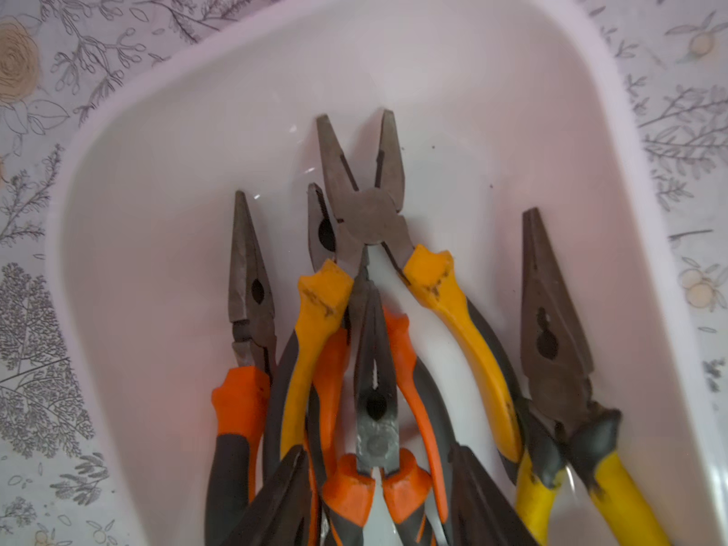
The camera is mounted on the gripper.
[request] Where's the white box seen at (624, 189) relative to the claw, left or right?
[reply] right
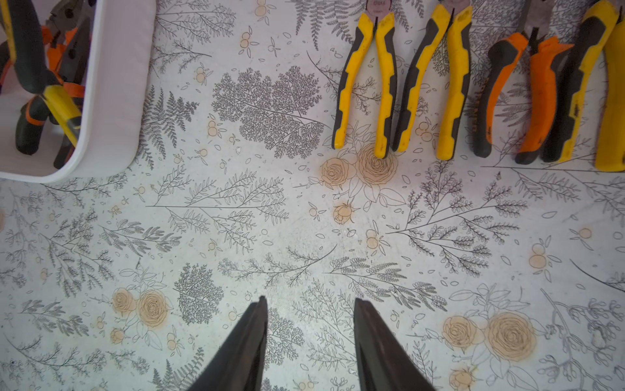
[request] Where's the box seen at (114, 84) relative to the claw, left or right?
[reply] left
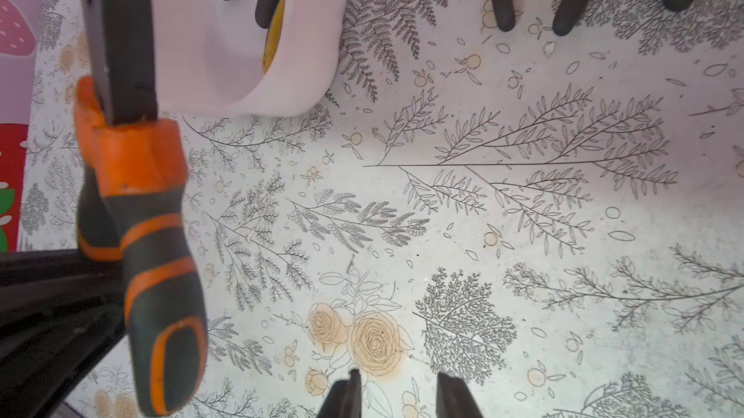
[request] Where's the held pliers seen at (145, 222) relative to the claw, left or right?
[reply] left
